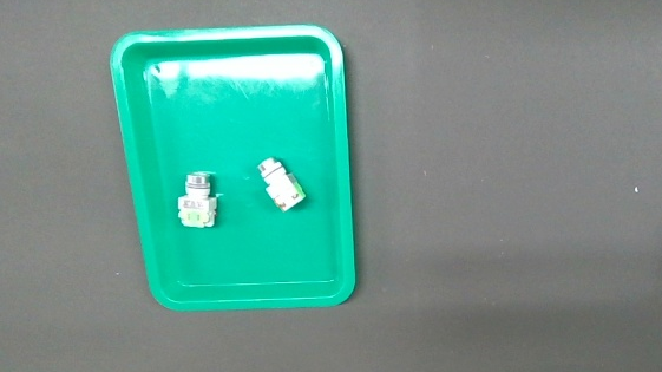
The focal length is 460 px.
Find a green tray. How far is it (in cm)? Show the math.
Position in the image: (216, 102)
Edges: (225, 28), (240, 309)
Size in the image = sqrt((240 - 225)^2 + (309 - 28)^2) = 281 px
True size: about 33.3 cm
Distance = focal length * true size / size in the image = 460 * 33.3 / 281 = 54.5 cm
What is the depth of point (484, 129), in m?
0.555
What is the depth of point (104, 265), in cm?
60.4
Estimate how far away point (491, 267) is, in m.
0.601
